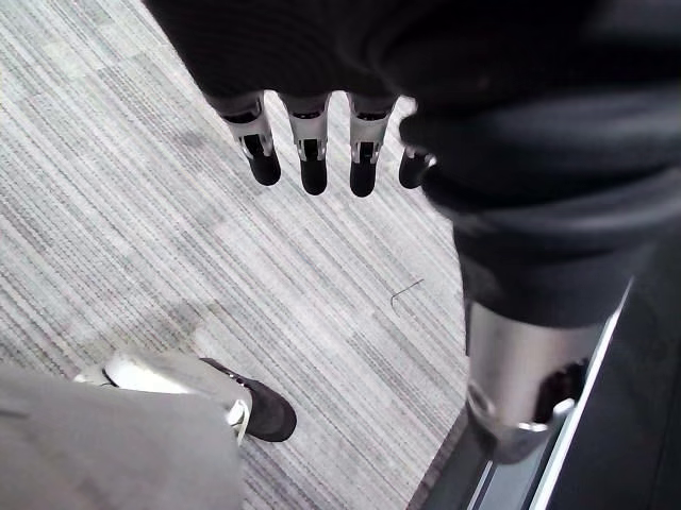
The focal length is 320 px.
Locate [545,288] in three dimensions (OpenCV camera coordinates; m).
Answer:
(0.042, 0.005, 0.069)

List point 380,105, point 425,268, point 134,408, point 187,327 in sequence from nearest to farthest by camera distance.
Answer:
point 380,105 → point 134,408 → point 187,327 → point 425,268

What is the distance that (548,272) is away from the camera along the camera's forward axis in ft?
0.219

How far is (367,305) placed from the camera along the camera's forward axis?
24.92 inches

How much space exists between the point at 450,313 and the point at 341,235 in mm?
293

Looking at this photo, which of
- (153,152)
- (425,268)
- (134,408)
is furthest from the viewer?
(425,268)

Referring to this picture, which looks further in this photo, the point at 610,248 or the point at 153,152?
the point at 153,152

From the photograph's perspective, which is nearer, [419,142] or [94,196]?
[419,142]

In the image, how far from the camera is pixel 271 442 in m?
0.496

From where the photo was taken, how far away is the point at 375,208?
0.717 meters

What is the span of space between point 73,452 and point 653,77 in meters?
0.224

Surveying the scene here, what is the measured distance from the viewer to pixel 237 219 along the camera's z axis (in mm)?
586

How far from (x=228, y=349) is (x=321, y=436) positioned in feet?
0.678

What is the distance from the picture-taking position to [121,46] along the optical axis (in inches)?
23.76

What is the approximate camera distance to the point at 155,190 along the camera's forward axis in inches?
21.63

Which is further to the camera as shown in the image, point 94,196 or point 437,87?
point 94,196

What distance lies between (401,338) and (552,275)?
0.592 m

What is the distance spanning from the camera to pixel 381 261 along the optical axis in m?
0.678

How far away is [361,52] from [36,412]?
0.192 metres

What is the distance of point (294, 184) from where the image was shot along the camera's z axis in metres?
0.655

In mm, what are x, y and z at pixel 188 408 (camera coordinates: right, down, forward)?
(-109, 98, 220)

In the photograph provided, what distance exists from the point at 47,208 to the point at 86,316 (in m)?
0.178

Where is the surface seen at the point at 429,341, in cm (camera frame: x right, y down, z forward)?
(16.2, 15.7, 66.0)
